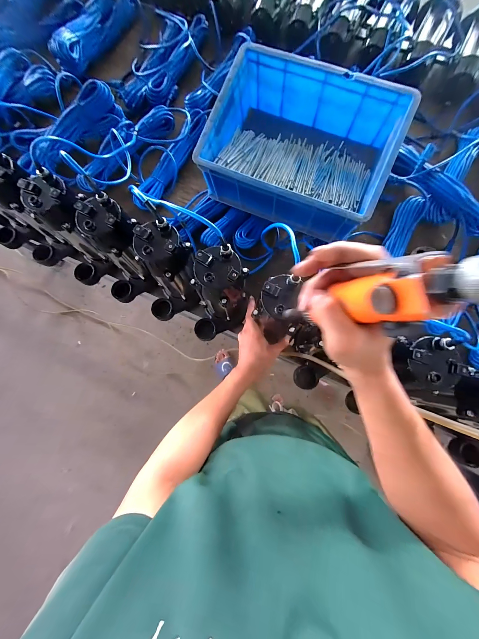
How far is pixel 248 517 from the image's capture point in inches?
10.24

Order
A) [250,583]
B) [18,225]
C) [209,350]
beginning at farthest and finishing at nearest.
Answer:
[209,350]
[18,225]
[250,583]

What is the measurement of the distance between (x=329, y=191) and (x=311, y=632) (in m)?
0.68

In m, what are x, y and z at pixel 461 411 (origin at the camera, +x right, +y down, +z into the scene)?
(0.391, 0.162, 0.423)

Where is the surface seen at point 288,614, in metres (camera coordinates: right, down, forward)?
(0.037, 0.226, 0.183)

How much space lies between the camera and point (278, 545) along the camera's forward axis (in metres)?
0.23

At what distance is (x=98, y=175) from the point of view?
2.258 feet

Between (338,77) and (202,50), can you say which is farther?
(202,50)

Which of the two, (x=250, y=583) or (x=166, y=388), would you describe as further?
(x=166, y=388)

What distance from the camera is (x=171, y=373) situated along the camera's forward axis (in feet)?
4.86

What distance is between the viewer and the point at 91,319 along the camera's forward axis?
1563 mm

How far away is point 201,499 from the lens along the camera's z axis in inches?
11.25

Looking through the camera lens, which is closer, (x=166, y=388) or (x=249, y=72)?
(x=249, y=72)

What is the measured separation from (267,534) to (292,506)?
0.05 meters

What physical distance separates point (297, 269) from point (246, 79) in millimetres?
676

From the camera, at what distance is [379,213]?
0.75 meters

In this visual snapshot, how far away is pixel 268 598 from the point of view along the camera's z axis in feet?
0.63

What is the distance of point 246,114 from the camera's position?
0.67m

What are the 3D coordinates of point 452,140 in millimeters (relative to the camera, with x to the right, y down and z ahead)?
(666, -564, 752)

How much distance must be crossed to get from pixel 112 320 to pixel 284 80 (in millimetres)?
1384

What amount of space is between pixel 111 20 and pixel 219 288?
115.3cm

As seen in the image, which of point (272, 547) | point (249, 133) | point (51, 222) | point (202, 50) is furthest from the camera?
point (202, 50)

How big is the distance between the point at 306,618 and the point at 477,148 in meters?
1.09
